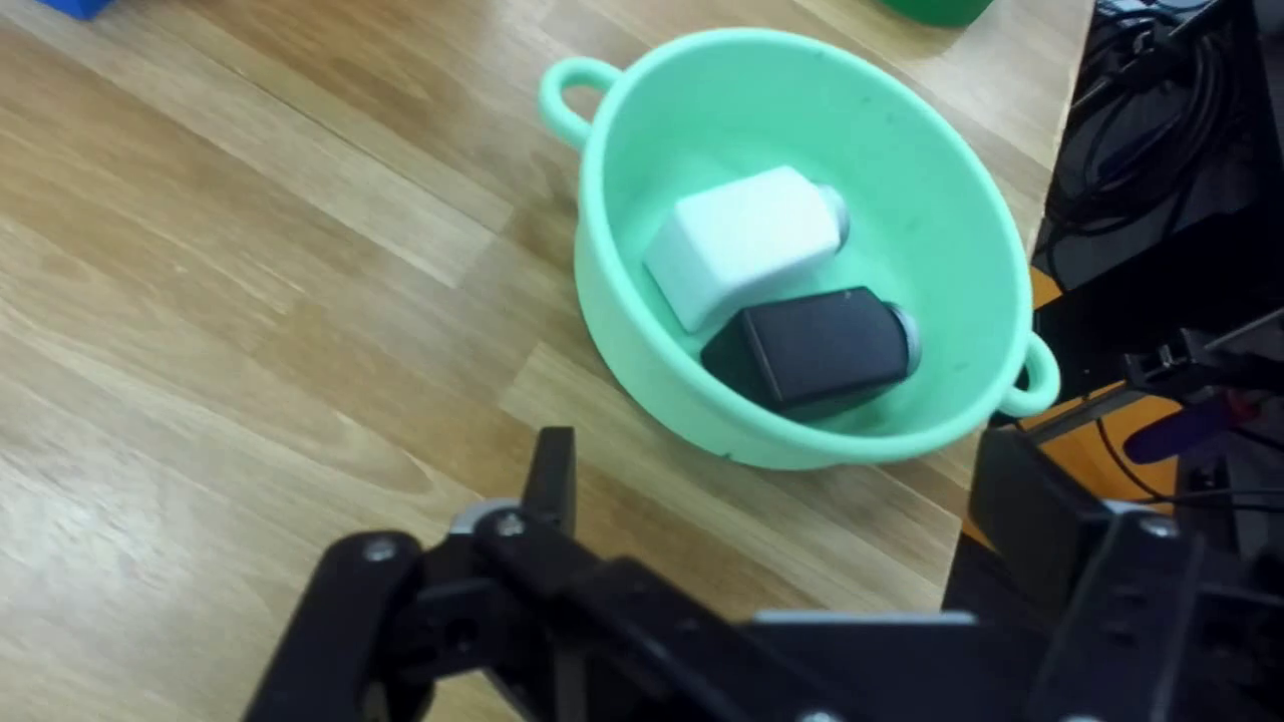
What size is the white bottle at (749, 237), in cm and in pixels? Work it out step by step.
Physical span ~ 7.3 cm
Endpoints: (658, 283), (838, 194)
Span in the image = sqrt((838 - 658)**2 + (283 - 194)**2) = 201 px
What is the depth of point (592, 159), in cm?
20.9
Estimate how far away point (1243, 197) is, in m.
0.561
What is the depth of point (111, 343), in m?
0.208
